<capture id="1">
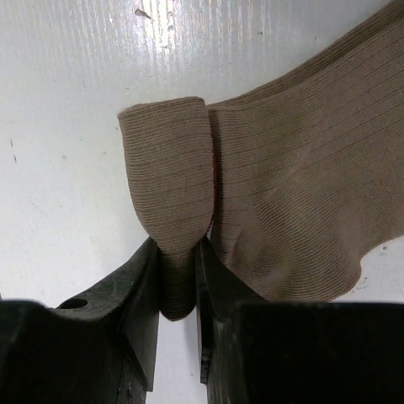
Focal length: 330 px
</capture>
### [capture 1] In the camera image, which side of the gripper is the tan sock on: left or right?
right

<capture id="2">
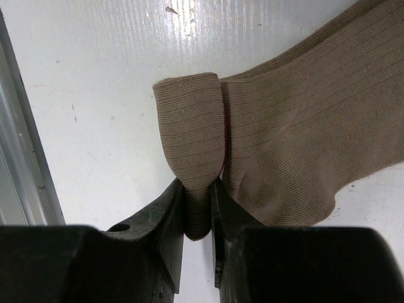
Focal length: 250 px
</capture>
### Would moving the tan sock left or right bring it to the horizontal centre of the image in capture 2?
left

